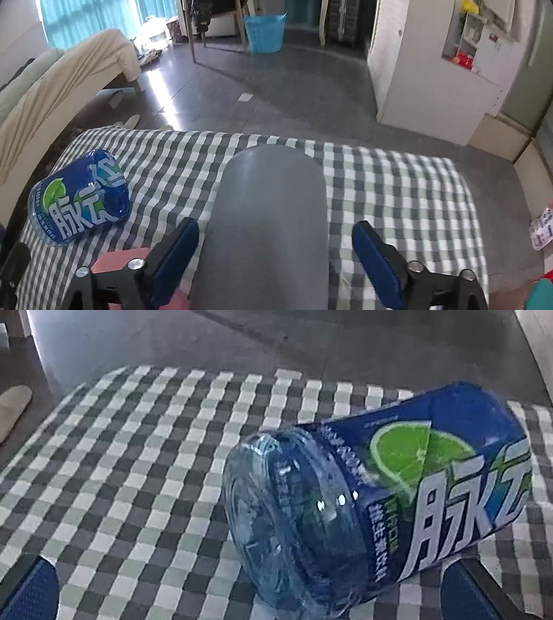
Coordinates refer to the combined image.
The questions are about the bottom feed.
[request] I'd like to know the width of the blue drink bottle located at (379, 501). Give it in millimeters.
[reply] 60 mm
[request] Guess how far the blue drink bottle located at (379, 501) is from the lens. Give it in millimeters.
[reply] 145 mm
